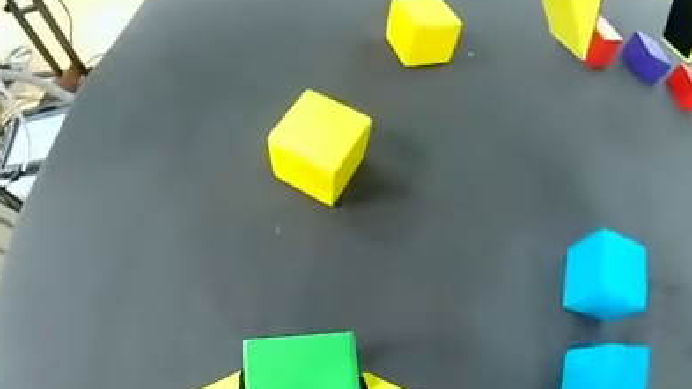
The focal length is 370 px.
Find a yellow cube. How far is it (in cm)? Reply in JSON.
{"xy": [316, 148], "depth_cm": 13.4}
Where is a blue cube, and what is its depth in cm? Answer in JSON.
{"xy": [606, 268], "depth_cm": 11.8}
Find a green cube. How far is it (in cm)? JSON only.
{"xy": [300, 379], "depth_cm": 8.9}
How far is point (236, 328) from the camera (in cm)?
14.2
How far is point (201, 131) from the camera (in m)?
0.173
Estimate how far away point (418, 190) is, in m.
0.161
